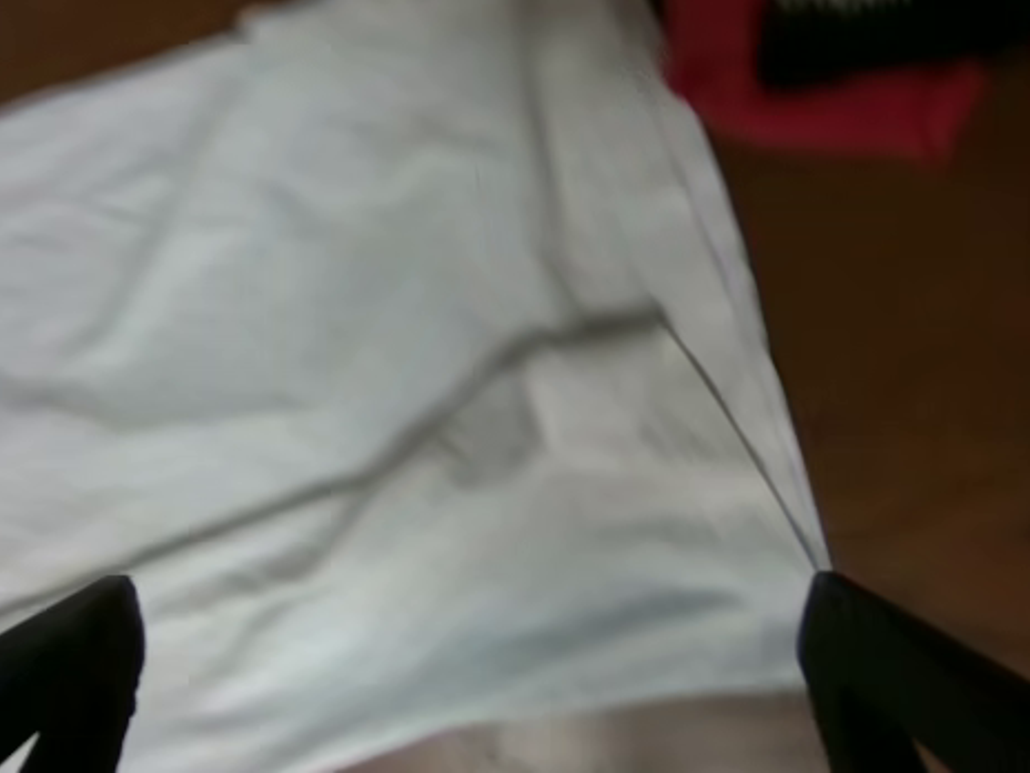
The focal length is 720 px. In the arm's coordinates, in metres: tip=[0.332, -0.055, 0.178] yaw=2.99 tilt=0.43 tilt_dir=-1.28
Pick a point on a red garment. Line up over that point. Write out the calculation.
Red garment: pixel (889, 114)
Going straight down, the gripper lands at: (560, 440)
Error right in the picture ≈ 0.110 m
Error up in the picture ≈ 0.116 m
Picture right, in the arm's axes = (cos(yaw), sin(yaw)) = (cos(2.99), sin(2.99)) = (-0.989, 0.151)
Picture up, in the arm's axes = (-sin(yaw), cos(yaw)) = (-0.151, -0.989)
Move = error right × picture right + error up × picture up = 0.110 × (-0.989, 0.151) + 0.116 × (-0.151, -0.989) = (-0.126, -0.098) m
Target = tip + move = (0.332, -0.055) + (-0.126, -0.098) = (0.206, -0.153) m
Distance to move = √((-0.126)² + (-0.098)²) = 0.160 m
Lined up already (within 0.02 m)? 0.160 ≥ 0.02, so no
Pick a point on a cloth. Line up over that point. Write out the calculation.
Cloth: pixel (274, 329)
Going straight down, the gripper lands at: (560, 440)
Error right in the picture ≈ -0.119 m
Error up in the picture ≈ 0.043 m
Picture right, in the arm's axes = (cos(yaw), sin(yaw)) = (cos(2.99), sin(2.99)) = (-0.989, 0.151)
Picture up, in the arm's axes = (-sin(yaw), cos(yaw)) = (-0.151, -0.989)
Move = error right × picture right + error up × picture up = -0.119 × (-0.989, 0.151) + 0.043 × (-0.151, -0.989) = (0.111, -0.060) m
Target = tip + move = (0.332, -0.055) + (0.111, -0.060) = (0.443, -0.115) m
Distance to move = √(0.111² + (-0.060)²) = 0.126 m
Lined up already (within 0.02 m)? 0.126 ≥ 0.02, so no
